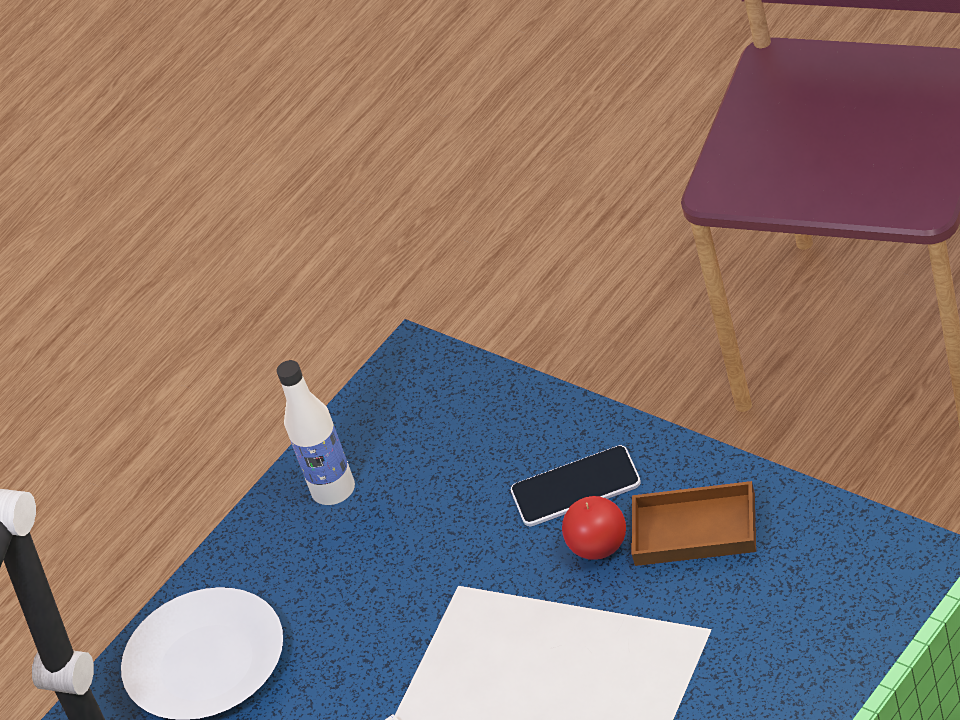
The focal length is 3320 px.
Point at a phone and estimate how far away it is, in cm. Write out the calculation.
Pixel: (574, 484)
Edge pixels: (517, 506), (633, 464)
Span in pixels = √((633 - 517)² + (506 - 464)²) = 123 px
Physical span ≈ 15.9 cm
Distance from the camera = focal length × physical span / span in pixels = 3320 × 15.9 / 123 = 429.2 cm
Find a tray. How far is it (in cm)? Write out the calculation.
Pixel: (693, 523)
Edge pixels: (632, 530), (754, 516)
Span in pixels = √((754 - 632)² + (530 - 516)²) = 123 px
Physical span ≈ 15.7 cm
Distance from the camera = focal length × physical span / span in pixels = 3320 × 15.7 / 123 = 423.8 cm
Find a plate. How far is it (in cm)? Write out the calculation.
Pixel: (202, 653)
Edge pixels: (127, 690), (277, 616)
Span in pixels = √((277 - 127)² + (690 - 616)²) = 167 px
Physical span ≈ 21.1 cm
Distance from the camera = focal length × physical span / span in pixels = 3320 × 21.1 / 167 = 419.5 cm
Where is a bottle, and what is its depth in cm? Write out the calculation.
Pixel: (314, 439)
Edge pixels: (290, 440), (332, 424)
Span in pixels = √((332 - 290)² + (440 - 424)²) = 45 px
Physical span ≈ 5.8 cm
Distance from the camera = focal length × physical span / span in pixels = 3320 × 5.8 / 45 = 427.9 cm
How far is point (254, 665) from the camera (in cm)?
419.3
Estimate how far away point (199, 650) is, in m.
4.235
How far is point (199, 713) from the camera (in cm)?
414.1
